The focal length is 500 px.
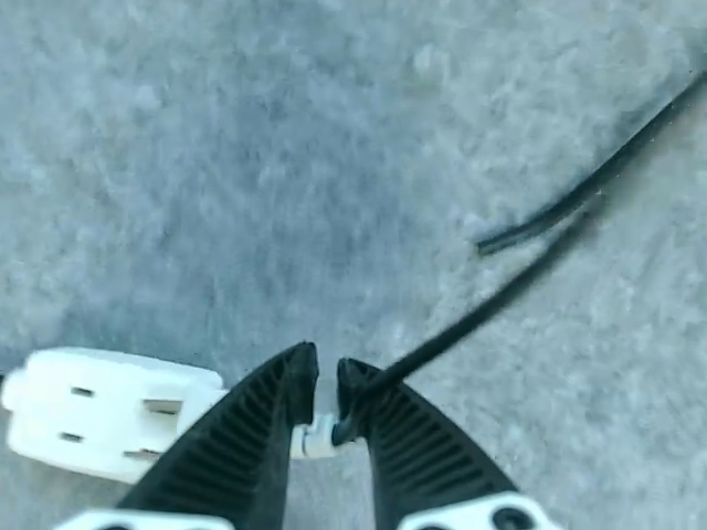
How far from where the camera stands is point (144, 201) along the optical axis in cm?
16.5

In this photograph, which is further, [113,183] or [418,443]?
[113,183]

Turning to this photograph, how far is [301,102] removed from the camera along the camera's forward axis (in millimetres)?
165

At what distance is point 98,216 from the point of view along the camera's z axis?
16.6cm

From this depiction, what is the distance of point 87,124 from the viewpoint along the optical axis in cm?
16.6

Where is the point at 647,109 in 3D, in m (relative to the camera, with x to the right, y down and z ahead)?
(0.095, -0.048, 0.161)

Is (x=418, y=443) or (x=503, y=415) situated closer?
(x=418, y=443)

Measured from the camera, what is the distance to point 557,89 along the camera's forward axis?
0.162m

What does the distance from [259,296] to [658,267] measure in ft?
0.418

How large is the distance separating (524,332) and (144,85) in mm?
147

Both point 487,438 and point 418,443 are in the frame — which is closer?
point 418,443

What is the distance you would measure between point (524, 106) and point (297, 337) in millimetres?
104

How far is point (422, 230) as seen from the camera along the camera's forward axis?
0.162m

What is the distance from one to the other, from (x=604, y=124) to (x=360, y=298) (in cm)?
9.6

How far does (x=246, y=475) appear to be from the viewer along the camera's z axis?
0.292ft

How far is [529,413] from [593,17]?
0.422ft

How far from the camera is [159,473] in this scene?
0.086m

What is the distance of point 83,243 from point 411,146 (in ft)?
0.368

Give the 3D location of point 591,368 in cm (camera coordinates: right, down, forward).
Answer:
(7.6, 3.4, 15.8)

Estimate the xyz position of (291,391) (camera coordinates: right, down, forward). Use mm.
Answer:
(-13, 30, 114)

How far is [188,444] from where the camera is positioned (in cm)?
9.3
